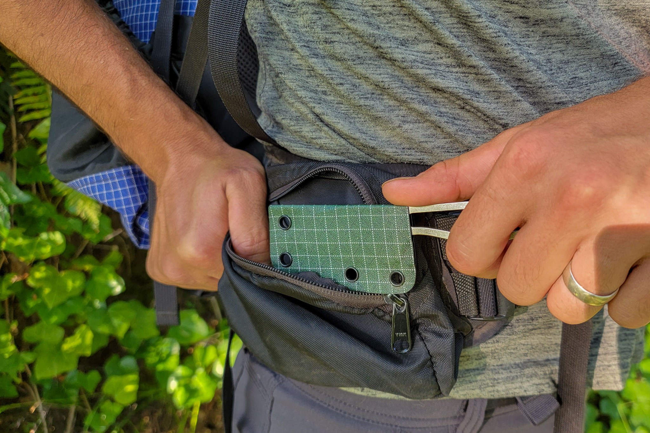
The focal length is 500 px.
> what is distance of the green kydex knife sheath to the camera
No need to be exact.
282 mm.
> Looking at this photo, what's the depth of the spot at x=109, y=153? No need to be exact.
412 mm.
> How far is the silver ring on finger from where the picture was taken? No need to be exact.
214 mm.
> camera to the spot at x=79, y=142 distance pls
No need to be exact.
398 mm.
